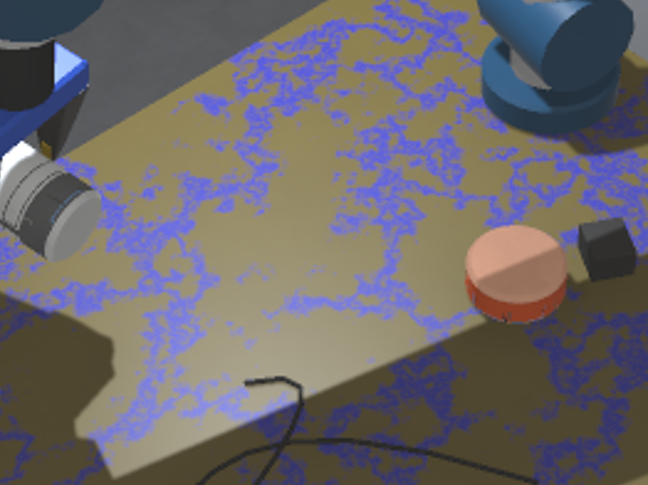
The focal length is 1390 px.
Checking: how far is the spot at (x=50, y=139) from my camera right now? No need to be exact. Tell me briefly.

Roughly 110 cm.

How far would I have to move to get from the spot at (x=50, y=139) to the block seen at (x=607, y=248) in a straight line? No need to be exact. Tell me briefly.

Close to 46 cm.

How far away from the viewer does the block seen at (x=607, y=248) sit? No need to be exact. Tell me briefly.

It's 116 cm away.

How far does the spot at (x=18, y=154) lie from the point of view of this shot? No need to be exact. Tell me briefly.

109 cm from the camera.

